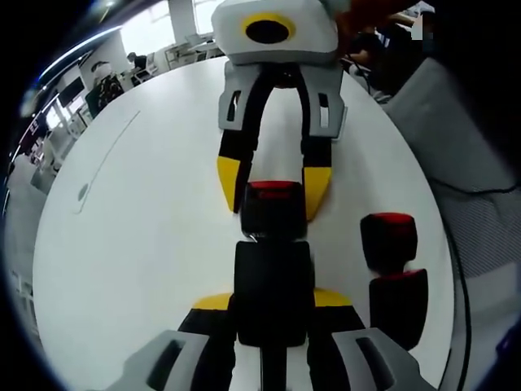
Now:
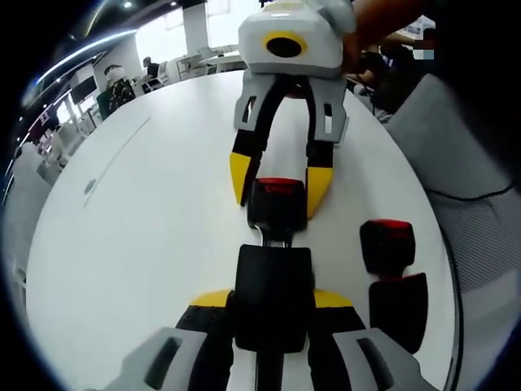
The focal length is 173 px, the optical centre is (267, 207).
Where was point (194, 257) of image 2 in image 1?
[193, 261]
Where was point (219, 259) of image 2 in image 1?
[217, 262]
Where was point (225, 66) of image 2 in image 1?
[214, 51]
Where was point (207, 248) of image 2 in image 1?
[205, 251]
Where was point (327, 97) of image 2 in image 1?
[322, 86]
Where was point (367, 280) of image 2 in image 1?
[368, 276]
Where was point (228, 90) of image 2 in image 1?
[217, 77]
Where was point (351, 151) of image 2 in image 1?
[349, 140]
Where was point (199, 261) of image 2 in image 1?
[198, 265]
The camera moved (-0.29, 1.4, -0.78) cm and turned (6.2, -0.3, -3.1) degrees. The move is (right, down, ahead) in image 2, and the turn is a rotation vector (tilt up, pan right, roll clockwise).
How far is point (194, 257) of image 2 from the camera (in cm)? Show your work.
Match in image 1: (193, 261)
Lens distortion: too large to triangulate
Estimated depth ≈ 13.8 cm
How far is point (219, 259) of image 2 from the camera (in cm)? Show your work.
Match in image 1: (217, 262)
Lens distortion: small
Corrected for the turn = (217, 262) rotated by (-6.2, 0.3, 3.1) degrees = (212, 280)
Shift in y = 280 − 259 = 21 px
Pixels from centre = 280 − 207 = 73 px
Depth = (focal length × move down − pixels from centre × move ahead) / shift = (173 × 1.4 − 73 × (-0.78)) / 21 = (242.2 − (-56.94)) / 21 = 299.14 / 21 = 14.2 cm
